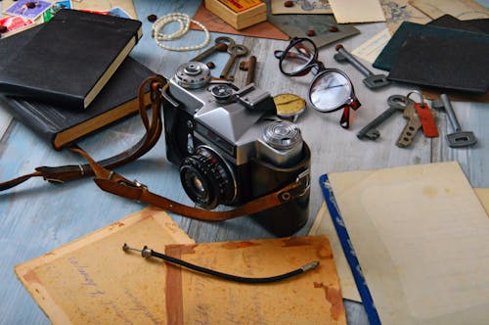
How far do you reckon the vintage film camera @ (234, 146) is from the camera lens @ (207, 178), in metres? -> 0.041
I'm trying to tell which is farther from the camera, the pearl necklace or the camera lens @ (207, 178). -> pearl necklace
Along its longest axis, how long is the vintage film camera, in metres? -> 0.165
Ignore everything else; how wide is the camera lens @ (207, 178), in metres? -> 0.050
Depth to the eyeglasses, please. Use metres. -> 0.913
